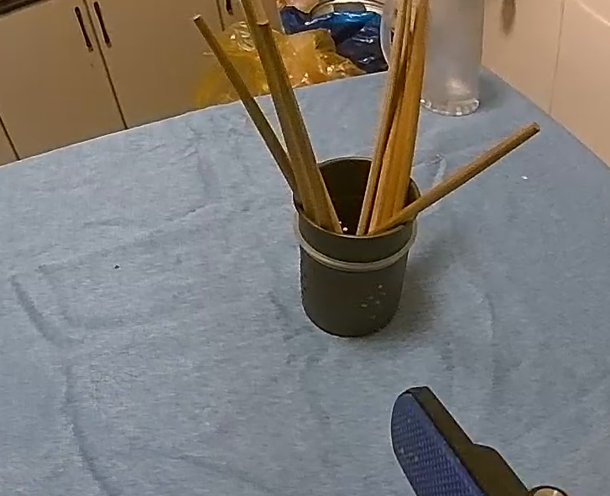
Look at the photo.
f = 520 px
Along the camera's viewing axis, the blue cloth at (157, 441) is three hundred seven millimetres out.
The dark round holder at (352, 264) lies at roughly three hundred thirteen millimetres from the camera.
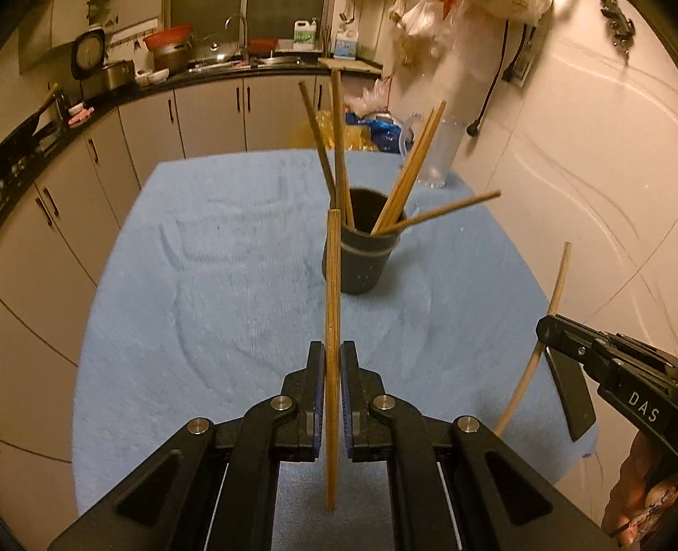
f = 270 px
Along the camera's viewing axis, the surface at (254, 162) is four hundred eighty-six millimetres out.
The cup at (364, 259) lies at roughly two hundred seventy-five millimetres from the camera.
